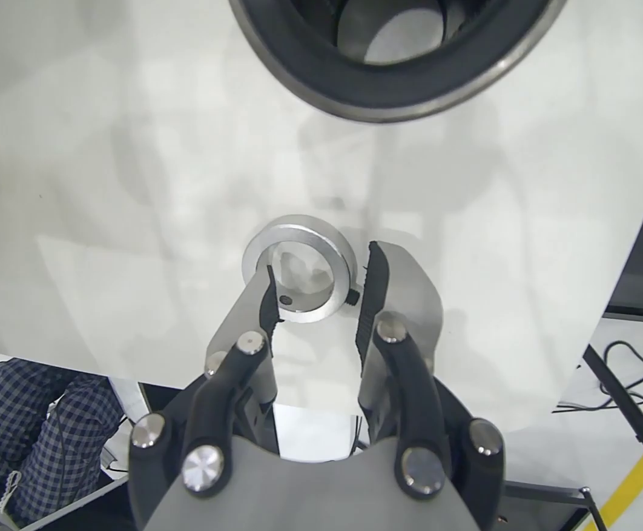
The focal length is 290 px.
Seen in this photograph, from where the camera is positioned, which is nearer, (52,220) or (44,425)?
(52,220)

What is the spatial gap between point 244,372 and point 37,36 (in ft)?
0.566

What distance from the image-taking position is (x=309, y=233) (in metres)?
0.124

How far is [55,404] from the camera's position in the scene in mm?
662

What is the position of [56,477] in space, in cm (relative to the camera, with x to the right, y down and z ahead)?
(-57.2, 45.5, 56.5)

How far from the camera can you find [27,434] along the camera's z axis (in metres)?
0.603

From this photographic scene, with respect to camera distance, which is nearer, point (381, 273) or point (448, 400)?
point (448, 400)

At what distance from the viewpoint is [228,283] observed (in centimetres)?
15.5

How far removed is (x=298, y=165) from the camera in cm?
12.0

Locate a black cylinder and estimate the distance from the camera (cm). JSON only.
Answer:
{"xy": [304, 76], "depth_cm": 4.5}

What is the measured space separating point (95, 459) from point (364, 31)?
0.917 metres

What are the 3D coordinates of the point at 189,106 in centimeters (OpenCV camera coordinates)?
(-5.5, -6.6, 11.7)

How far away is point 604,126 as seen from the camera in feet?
0.296

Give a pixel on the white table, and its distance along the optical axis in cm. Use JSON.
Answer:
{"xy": [129, 142], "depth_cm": 13.1}

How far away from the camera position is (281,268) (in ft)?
0.473

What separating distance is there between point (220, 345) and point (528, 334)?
0.138 metres

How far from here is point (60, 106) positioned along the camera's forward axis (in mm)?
129

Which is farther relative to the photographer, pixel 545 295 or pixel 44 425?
pixel 44 425

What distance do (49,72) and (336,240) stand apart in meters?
0.153
